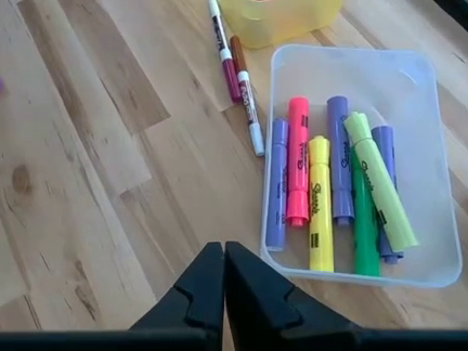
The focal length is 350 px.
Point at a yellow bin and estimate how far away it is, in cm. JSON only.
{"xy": [267, 22], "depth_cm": 32.7}
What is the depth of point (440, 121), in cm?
31.8
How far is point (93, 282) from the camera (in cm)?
28.9
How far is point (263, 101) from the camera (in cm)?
34.4
